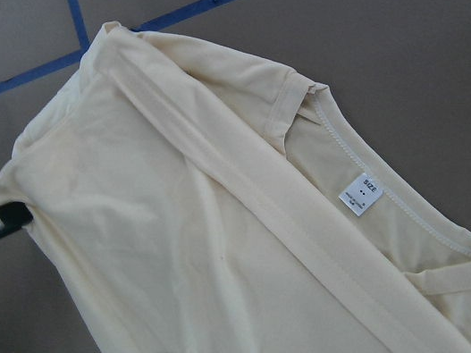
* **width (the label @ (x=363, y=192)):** 2.4 centimetres.
